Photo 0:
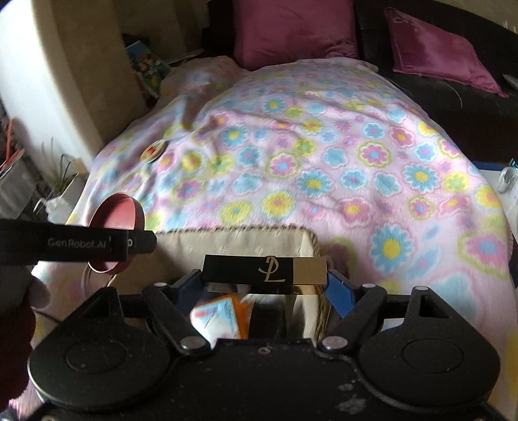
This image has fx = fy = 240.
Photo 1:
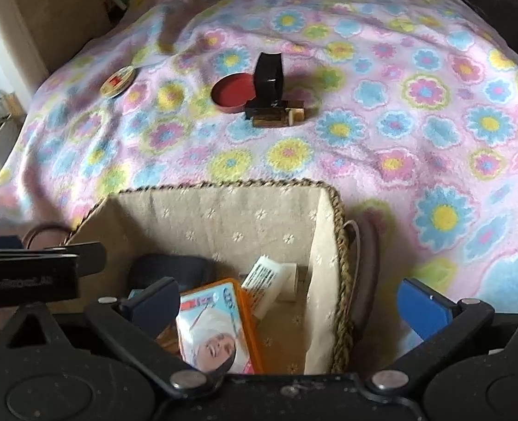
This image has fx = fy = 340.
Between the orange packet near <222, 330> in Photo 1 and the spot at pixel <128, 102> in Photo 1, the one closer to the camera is the orange packet near <222, 330> in Photo 1.
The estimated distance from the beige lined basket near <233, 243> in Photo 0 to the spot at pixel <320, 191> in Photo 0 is 179 mm.
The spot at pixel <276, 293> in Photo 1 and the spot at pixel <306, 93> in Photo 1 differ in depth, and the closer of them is the spot at pixel <276, 293> in Photo 1.
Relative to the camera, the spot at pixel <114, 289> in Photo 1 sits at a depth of 310 mm.
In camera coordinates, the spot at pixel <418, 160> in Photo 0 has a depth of 377 mm.
